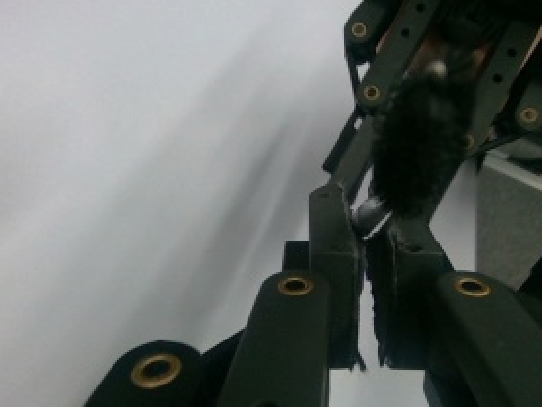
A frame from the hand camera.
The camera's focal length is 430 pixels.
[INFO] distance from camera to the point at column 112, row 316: 20.3 centimetres.
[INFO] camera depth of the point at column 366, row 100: 14.6 centimetres.
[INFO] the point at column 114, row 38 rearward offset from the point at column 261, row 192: 5.5 centimetres.
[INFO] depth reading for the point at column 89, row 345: 19.4 centimetres.
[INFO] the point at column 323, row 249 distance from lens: 8.3 centimetres.
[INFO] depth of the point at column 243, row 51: 33.7 centimetres.
